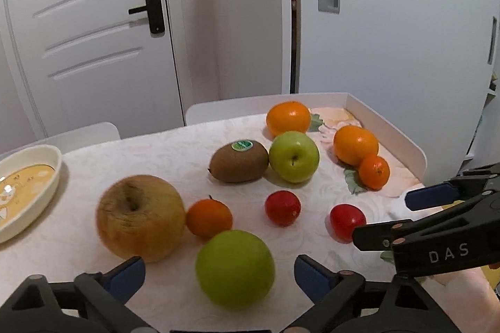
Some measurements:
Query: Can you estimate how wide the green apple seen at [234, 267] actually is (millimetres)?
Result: 51
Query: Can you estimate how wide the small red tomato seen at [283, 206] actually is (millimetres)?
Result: 31
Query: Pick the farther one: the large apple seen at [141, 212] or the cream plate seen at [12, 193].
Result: cream plate
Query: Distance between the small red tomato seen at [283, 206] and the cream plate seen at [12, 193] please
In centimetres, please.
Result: 37.5
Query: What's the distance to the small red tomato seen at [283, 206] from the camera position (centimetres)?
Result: 22.2
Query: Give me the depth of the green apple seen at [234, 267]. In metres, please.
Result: 0.154
